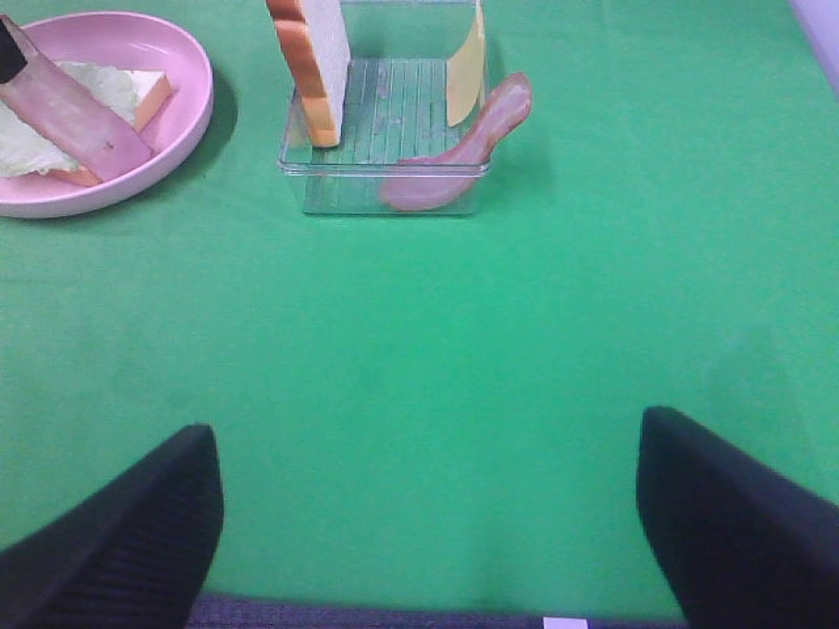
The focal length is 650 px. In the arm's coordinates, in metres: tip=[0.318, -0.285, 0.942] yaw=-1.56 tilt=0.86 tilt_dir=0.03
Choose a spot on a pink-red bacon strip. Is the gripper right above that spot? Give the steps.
Pink-red bacon strip: pixel (57, 105)
Where the gripper would land: (419, 576)
Offset right in the picture ≈ -0.222 m
Offset up in the picture ≈ 0.268 m
Picture right, in the arm's axes = (cos(yaw), sin(yaw)) = (cos(-1.56), sin(-1.56)) = (0.011, -1.000)
Picture up, in the arm's axes = (-sin(yaw), cos(yaw)) = (1.000, 0.011)
Move = offset right · picture right + offset up · picture up = -0.222 · (0.011, -1.000) + 0.268 · (1.000, 0.011) = (0.266, 0.225) m
Goal = tip + move = (0.318, -0.285) + (0.266, 0.225) = (0.584, -0.060) m
Distance to move = √(0.266² + 0.225²) = 0.348 m
Lined up (within 0.02 m)? 0.348 ≥ 0.02, so no
